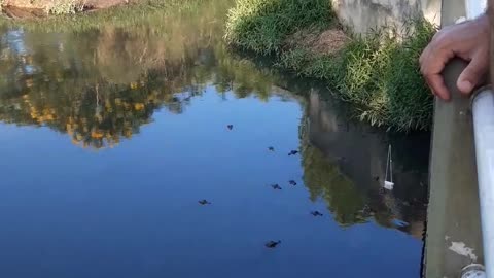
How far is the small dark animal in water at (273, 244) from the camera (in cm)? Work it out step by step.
Endpoints: (265, 243), (280, 243)
True size ≈ 11.6 cm
Size in pixels = 280 - 265 = 15 px
Focal length ≈ 690 px
Distance from the camera = focal length · true size / size in pixels = 690 · 11.6 / 15 = 533.6 cm
